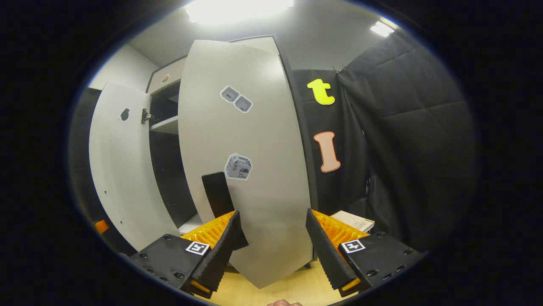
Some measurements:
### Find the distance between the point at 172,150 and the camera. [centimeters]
47.0 centimeters

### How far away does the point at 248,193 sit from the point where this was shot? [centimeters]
27.4 centimeters

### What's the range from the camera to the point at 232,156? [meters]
0.266 meters

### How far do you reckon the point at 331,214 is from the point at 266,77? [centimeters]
108.5 centimeters

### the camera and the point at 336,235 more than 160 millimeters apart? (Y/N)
N

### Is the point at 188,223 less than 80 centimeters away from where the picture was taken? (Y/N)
Y

